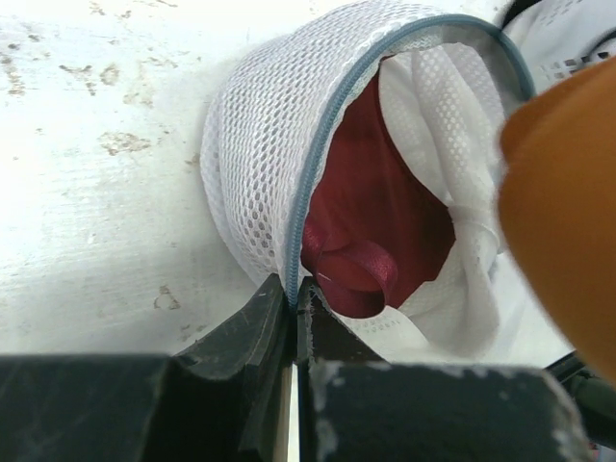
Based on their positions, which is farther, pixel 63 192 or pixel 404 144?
pixel 404 144

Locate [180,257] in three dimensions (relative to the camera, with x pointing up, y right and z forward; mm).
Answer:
(-14, -66, 214)

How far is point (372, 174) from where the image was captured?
246 mm

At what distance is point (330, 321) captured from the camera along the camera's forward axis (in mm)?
97

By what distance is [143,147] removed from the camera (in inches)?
8.08

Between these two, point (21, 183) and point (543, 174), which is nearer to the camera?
point (543, 174)

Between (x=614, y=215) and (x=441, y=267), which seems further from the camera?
(x=441, y=267)

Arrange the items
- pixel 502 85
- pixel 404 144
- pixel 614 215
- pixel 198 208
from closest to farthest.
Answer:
pixel 614 215
pixel 502 85
pixel 198 208
pixel 404 144

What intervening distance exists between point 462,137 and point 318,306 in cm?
14.0

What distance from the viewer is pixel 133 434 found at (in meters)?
0.031

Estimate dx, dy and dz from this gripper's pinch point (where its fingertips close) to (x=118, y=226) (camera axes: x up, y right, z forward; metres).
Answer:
(0.021, -0.085, 0.049)

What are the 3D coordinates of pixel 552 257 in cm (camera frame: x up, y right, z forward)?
(-0.7, 6.4, 10.9)

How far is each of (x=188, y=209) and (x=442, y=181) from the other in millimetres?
137

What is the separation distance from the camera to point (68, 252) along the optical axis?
187 millimetres

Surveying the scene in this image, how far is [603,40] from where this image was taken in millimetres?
301

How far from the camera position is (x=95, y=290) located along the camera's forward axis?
19.2cm

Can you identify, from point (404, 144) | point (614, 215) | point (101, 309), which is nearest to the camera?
point (614, 215)

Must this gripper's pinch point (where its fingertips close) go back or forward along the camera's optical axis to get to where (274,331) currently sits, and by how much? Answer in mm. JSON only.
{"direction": "back", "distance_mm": 53}

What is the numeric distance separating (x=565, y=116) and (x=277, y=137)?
0.076 meters

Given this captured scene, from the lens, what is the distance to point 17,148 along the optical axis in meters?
0.177

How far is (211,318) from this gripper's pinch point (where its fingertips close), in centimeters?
9.1

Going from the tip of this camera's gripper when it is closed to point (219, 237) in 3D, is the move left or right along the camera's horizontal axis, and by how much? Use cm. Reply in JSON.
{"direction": "left", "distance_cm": 4.3}

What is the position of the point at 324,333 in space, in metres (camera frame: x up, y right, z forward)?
(-0.022, 0.004, 0.090)

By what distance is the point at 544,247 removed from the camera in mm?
110

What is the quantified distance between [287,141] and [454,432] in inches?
4.00

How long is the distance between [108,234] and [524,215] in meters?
0.174

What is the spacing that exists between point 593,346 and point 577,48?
1.008 ft
